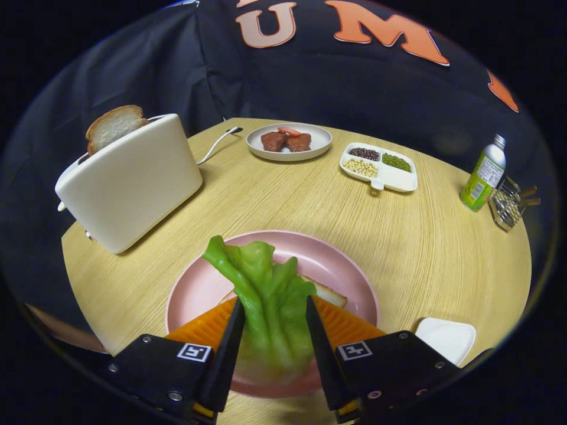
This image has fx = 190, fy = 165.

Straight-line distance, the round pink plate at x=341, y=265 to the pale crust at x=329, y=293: 4 centimetres.
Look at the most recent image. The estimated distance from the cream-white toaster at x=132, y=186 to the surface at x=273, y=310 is 24 centimetres.
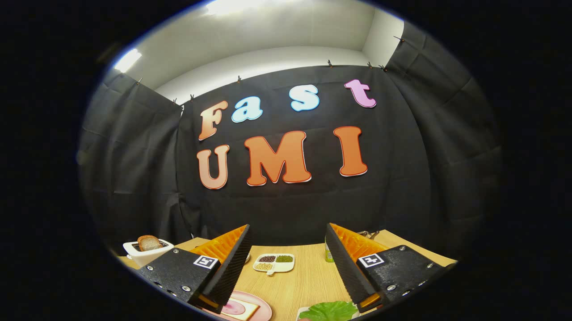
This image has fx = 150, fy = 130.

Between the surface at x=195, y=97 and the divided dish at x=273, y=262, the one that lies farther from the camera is the surface at x=195, y=97.
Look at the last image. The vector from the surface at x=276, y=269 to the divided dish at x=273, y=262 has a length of 5 centimetres.
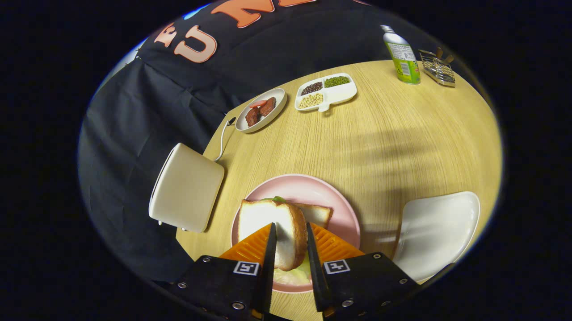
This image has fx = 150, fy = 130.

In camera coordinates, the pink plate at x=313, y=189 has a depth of 20 centimetres.
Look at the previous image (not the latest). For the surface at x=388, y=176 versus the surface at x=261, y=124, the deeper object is the surface at x=261, y=124.
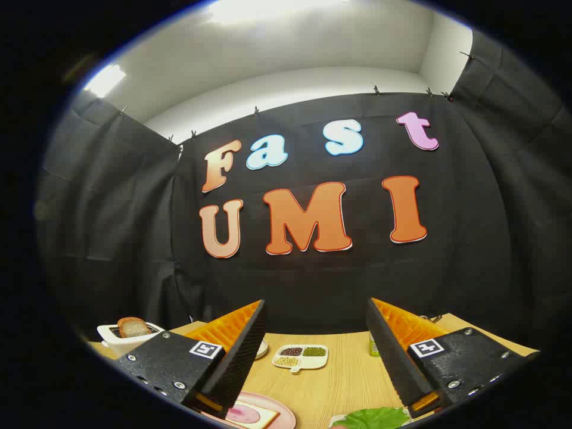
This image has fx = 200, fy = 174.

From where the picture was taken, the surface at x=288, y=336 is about 61 centimetres away.
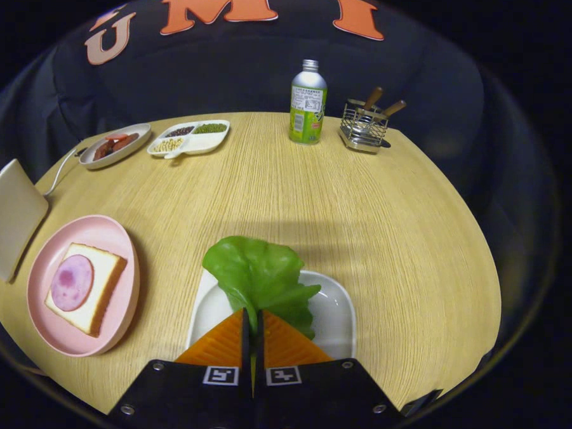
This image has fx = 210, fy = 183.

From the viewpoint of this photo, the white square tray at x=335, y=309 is 17 centimetres away.
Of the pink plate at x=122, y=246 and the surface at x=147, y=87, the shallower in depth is the pink plate at x=122, y=246.
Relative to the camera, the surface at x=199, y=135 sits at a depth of 36 centimetres.
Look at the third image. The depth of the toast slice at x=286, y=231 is 13 centimetres.
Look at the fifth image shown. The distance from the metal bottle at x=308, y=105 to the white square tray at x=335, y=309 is 34 centimetres.
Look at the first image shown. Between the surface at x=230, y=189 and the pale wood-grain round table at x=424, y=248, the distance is 33 centimetres.
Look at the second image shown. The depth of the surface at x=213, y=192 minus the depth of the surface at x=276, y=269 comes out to 51 centimetres.
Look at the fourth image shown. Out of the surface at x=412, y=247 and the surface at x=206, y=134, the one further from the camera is the surface at x=206, y=134.
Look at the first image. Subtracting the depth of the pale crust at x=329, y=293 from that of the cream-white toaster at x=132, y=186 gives 3 centimetres.
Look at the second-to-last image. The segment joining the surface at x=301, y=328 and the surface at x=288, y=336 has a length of 12 centimetres.
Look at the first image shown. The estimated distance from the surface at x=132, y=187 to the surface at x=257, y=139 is 34 centimetres.
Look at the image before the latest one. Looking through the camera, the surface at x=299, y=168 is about 95 centimetres away.
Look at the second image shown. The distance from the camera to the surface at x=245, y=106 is 101 centimetres.
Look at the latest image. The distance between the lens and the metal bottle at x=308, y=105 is 30 centimetres.
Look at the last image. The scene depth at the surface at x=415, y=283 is 19 centimetres.
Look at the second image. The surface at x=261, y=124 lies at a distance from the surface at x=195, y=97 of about 110 centimetres.
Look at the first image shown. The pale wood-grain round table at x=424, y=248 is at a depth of 21 centimetres.
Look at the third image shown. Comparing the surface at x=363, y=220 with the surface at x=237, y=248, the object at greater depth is the surface at x=363, y=220.
